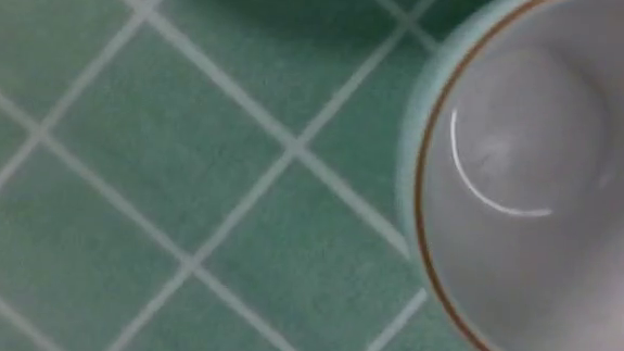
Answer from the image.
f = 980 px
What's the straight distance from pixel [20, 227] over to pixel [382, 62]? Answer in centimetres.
9.7
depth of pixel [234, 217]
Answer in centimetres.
24.2
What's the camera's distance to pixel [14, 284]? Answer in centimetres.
24.5
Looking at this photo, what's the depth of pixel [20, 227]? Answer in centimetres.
24.2
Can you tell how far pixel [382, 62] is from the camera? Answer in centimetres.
23.7
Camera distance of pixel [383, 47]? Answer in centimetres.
23.6
